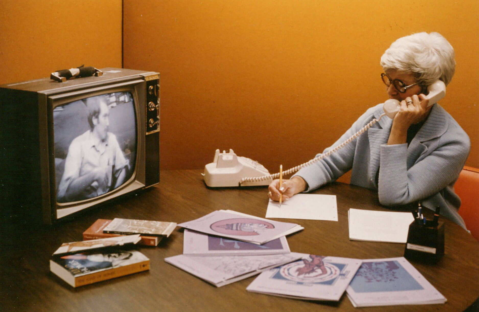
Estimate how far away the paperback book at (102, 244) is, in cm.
107.7
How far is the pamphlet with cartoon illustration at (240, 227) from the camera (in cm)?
128.6
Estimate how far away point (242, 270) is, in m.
1.06
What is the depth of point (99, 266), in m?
1.00
